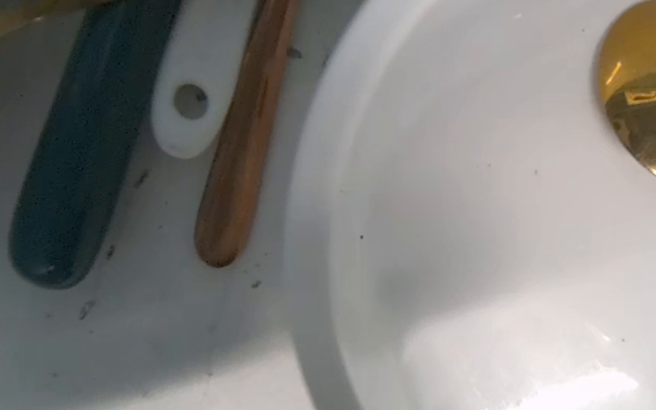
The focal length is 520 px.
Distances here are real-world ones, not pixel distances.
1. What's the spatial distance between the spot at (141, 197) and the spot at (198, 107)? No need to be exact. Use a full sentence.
Between the spot at (141, 197) and the spot at (198, 107), the distance is 1 inch.
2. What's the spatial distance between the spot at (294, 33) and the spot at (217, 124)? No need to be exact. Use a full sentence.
Between the spot at (294, 33) and the spot at (217, 124), the distance is 1 inch.
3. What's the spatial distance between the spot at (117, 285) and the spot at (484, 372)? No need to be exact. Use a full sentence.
Between the spot at (117, 285) and the spot at (484, 372), the distance is 4 inches.
